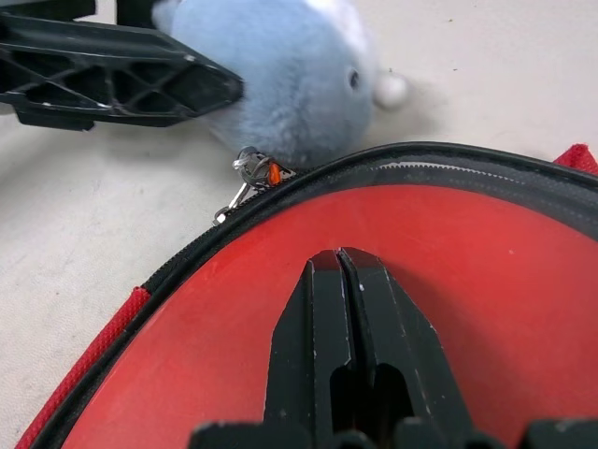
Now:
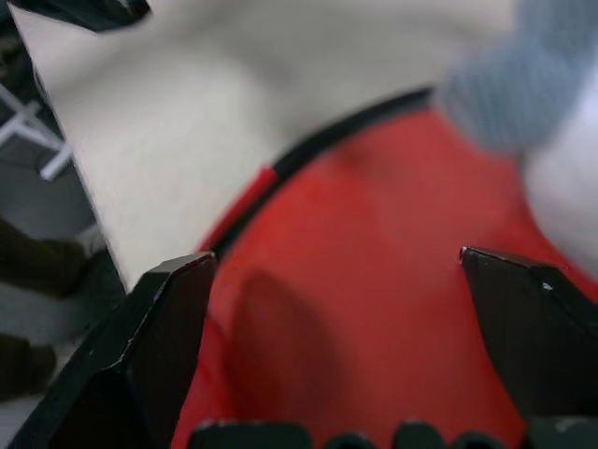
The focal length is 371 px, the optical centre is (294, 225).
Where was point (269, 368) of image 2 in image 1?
out of view
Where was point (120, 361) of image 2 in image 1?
on the gripper
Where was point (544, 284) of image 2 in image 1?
on the gripper
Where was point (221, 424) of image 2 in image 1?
on the gripper
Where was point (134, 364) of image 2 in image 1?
on the gripper
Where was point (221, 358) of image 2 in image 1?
out of view
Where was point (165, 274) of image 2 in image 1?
on the gripper
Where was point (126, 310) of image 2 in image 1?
on the gripper
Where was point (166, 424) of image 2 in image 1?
on the gripper
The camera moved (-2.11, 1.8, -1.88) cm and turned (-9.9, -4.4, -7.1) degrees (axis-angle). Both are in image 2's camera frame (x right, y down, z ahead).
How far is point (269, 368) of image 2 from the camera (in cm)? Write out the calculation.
Same point in image 1: out of view, so can't triangulate
Depth ≈ 9.8 cm
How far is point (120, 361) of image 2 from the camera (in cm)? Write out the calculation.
Same point in image 1: it moves with the camera, so can't triangulate
Depth ≈ 5.7 cm
